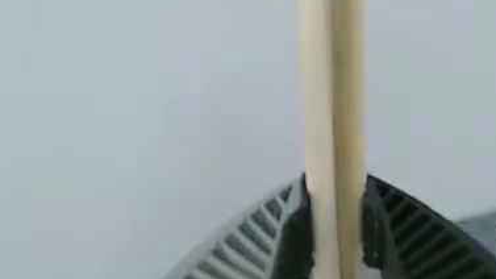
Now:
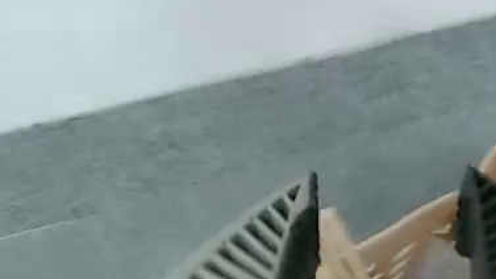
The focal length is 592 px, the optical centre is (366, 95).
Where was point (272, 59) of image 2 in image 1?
hidden
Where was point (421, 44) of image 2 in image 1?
hidden
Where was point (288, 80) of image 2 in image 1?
out of view
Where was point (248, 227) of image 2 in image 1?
on the gripper
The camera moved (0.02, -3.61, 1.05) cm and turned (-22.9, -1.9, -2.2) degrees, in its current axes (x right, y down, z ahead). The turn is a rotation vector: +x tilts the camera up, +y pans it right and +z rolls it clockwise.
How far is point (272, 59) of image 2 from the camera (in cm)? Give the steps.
Match in image 1: hidden, so can't triangulate
Estimated depth ~ 50.6 cm
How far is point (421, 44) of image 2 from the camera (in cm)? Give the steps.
Match in image 1: hidden, so can't triangulate
Estimated depth ~ 55.4 cm
